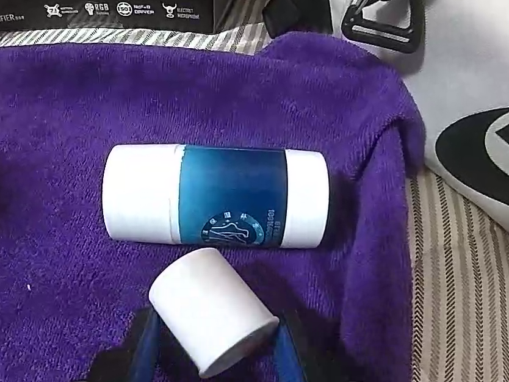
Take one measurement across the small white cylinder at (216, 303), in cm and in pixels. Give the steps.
Actual size ≈ 2.7 cm
Edges: (173, 334), (246, 284)
Size in the image = √((246 - 173)² + (334 - 284)²) = 88 px
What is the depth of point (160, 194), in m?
0.12
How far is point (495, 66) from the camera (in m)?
0.10
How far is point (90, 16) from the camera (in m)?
0.24
